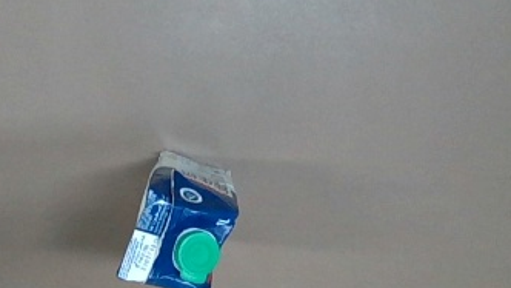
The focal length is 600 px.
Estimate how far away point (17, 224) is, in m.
0.617
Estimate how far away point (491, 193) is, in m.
0.616
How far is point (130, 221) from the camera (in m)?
0.618
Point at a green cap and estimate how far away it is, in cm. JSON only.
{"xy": [199, 251], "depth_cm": 41.5}
